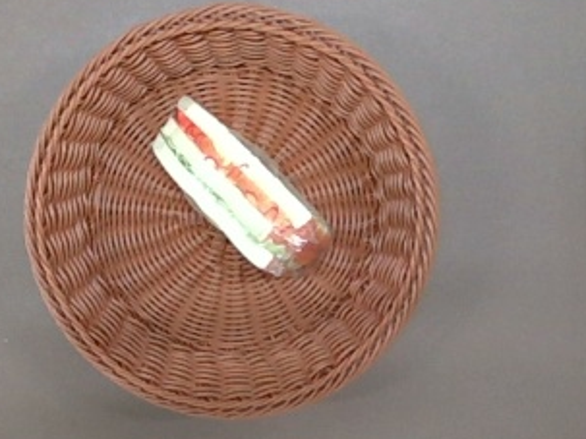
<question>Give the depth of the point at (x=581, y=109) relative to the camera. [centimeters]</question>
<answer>It's 59.4 cm away.</answer>
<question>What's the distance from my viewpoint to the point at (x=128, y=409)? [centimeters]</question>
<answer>Around 59.6 cm.</answer>
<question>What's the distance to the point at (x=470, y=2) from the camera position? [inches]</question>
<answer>Its depth is about 22.9 in.</answer>
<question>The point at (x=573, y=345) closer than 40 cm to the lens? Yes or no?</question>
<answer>No.</answer>
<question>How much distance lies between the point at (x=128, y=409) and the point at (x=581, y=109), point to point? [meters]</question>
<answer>About 0.423 m, straight-line.</answer>
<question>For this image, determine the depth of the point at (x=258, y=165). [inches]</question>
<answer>I'd say 19.1 in.</answer>
